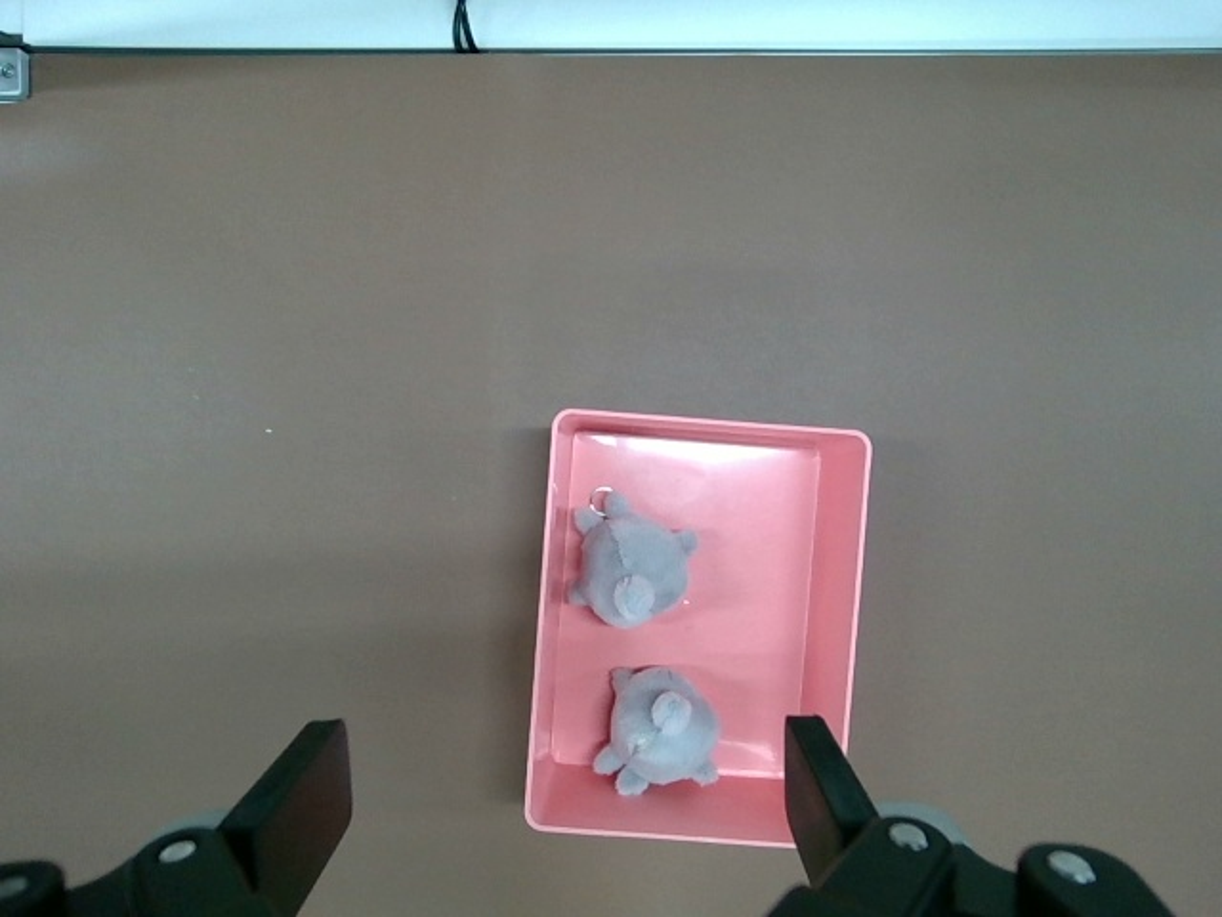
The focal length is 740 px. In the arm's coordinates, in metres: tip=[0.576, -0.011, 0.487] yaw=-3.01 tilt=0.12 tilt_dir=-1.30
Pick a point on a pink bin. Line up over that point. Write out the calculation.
Pink bin: at (709, 423)
Where the gripper would land: (607, 538)
Gap right in the image ≈ 0.080 m
Gap up in the image ≈ 0.089 m
Image right, in the arm's axes = (cos(yaw), sin(yaw)) = (cos(-3.01), sin(-3.01)) = (-0.991, -0.131)
Image up, in the arm's axes = (-sin(yaw), cos(yaw)) = (0.131, -0.991)
Move = gap right * image right + gap up * image up = 0.080 * (-0.991, -0.131) + 0.089 * (0.131, -0.991) = (-0.068, -0.099) m
New position = tip + move = (0.576, -0.011) + (-0.068, -0.099) = (0.508, -0.110) m
Length of the move = sqrt((-0.068)^2 + (-0.099)^2) = 0.120 m
Lined up already (within 0.02 m)? 0.120 >= 0.02, so no
